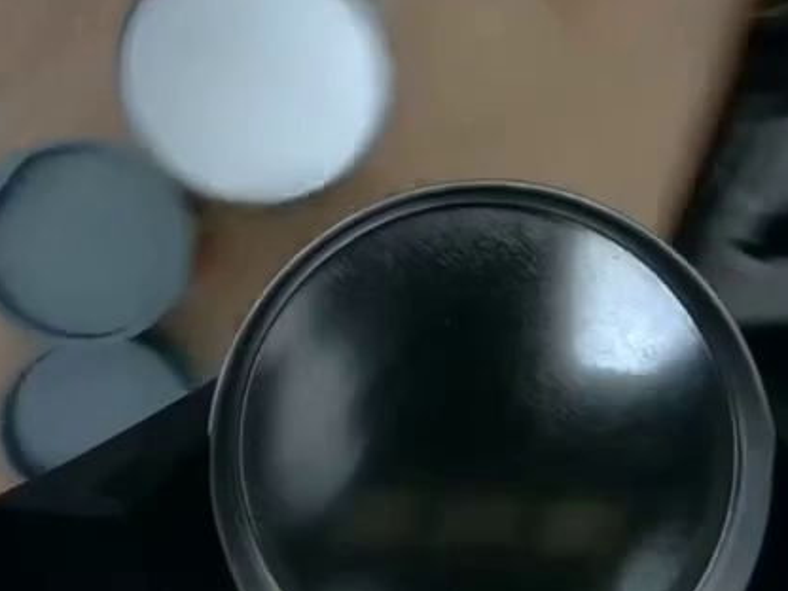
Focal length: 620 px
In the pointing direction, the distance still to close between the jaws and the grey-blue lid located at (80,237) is 8.4 cm.
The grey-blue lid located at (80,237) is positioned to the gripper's left.
